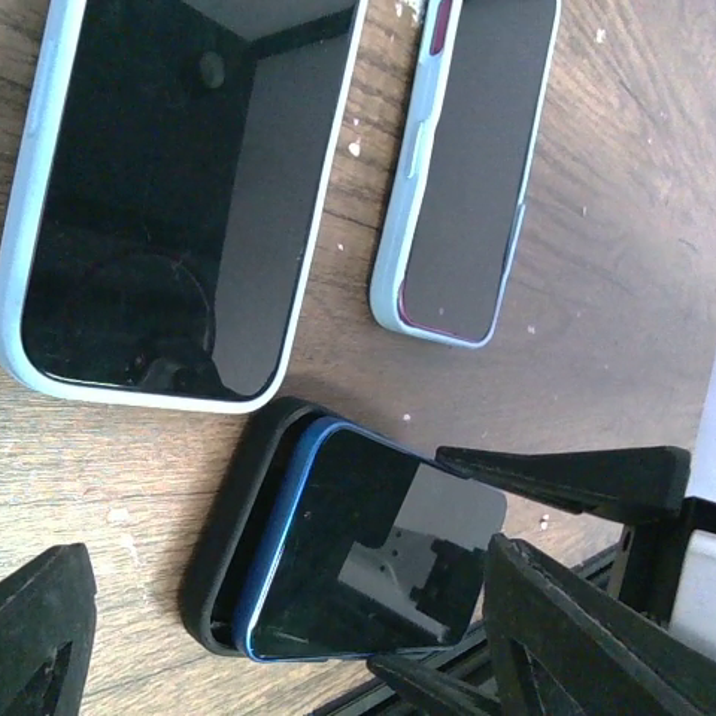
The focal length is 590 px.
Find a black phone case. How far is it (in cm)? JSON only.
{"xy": [220, 576], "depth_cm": 15.6}
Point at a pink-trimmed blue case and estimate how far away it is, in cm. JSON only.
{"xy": [466, 164], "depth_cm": 20.4}
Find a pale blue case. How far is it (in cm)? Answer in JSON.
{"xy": [182, 211], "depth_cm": 13.0}
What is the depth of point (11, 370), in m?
0.11
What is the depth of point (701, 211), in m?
0.48
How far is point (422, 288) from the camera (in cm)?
19.7
